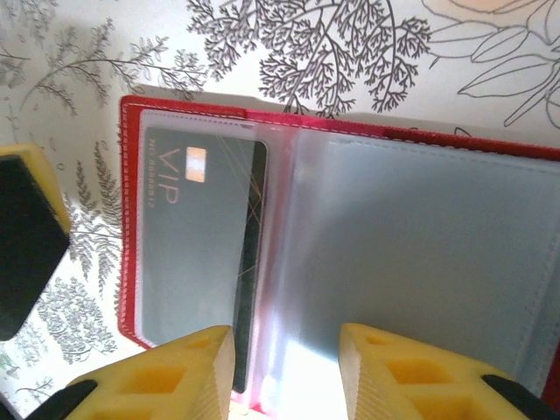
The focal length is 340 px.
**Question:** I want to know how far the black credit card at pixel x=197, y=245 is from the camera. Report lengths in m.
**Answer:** 0.124 meters.

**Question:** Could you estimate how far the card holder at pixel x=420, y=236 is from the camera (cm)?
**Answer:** 8.5 centimeters.

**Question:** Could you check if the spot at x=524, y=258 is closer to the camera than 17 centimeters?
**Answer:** Yes.

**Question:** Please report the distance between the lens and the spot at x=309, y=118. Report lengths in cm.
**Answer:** 9.9 centimeters.

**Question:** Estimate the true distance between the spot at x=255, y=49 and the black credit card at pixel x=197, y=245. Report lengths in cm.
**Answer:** 6.9 centimeters.

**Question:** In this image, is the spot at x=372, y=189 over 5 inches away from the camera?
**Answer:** No.

